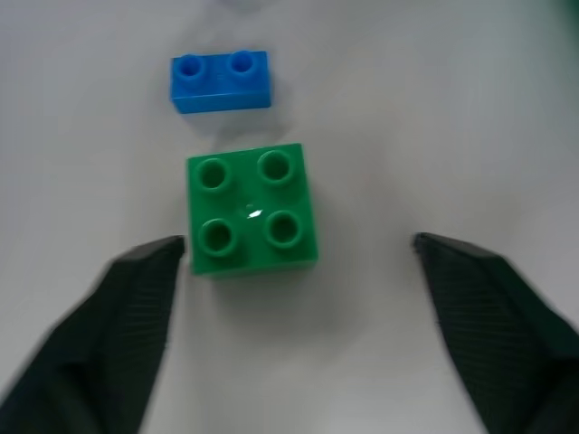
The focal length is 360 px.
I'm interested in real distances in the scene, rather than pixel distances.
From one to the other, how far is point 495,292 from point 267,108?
0.291 feet

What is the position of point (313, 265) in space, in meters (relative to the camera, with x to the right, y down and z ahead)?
(0.009, 0.015, 0.106)

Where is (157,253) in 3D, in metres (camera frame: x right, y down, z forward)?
(-0.029, 0.009, 0.082)

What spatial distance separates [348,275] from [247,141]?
55mm

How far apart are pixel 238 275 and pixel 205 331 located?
1.8cm

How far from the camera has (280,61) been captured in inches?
5.05

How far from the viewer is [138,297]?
0.070 m

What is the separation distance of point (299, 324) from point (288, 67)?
0.287ft

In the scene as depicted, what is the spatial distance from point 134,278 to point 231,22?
0.106 m

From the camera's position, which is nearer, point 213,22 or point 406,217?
point 406,217

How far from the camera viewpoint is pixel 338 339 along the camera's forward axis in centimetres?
10.0

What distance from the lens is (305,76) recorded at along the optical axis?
0.414ft

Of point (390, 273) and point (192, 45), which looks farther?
point (192, 45)

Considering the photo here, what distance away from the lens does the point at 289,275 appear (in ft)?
0.350

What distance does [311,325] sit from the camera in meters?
0.102

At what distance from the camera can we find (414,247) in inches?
4.10

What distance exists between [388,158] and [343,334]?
0.185 ft

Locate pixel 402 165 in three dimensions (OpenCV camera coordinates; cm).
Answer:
(3.7, -1.6, 11.4)

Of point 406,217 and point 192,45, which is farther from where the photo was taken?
point 192,45

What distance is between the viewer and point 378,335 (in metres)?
0.099

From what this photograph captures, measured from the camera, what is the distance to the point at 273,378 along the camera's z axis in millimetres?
98
